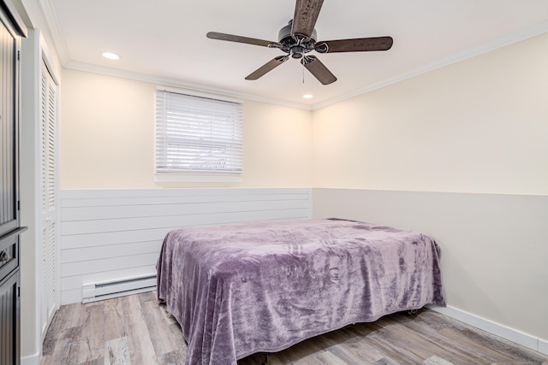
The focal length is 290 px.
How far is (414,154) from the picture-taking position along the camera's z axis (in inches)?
122

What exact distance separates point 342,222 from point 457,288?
1.24 m

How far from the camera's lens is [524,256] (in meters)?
2.22

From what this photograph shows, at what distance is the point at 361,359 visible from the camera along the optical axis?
1989mm

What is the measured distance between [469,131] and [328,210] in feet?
6.40

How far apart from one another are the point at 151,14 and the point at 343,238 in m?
2.25

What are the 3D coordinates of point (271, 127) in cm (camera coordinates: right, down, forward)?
(-3, -77, 416)

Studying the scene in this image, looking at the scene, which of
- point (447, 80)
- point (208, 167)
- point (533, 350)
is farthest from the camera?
point (208, 167)

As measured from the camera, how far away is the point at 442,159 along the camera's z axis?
283 centimetres

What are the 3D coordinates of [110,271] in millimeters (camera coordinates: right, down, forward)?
(-1685, 915, 3025)

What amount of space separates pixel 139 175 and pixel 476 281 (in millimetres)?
3413

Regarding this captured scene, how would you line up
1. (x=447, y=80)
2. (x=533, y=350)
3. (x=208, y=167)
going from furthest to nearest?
(x=208, y=167)
(x=447, y=80)
(x=533, y=350)

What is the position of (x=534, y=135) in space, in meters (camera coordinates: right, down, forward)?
(1.98, -0.36, 2.24)

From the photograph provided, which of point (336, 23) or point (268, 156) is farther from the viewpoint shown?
point (268, 156)

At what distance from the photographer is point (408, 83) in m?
3.14

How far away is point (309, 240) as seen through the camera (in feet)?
7.77

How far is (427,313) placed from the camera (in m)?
2.72

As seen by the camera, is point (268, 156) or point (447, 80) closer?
point (447, 80)

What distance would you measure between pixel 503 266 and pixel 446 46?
1880 millimetres

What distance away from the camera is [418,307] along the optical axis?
8.45 feet

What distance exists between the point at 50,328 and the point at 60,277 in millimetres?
567

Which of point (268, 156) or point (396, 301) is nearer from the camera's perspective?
point (396, 301)

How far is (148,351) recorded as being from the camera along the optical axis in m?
2.04
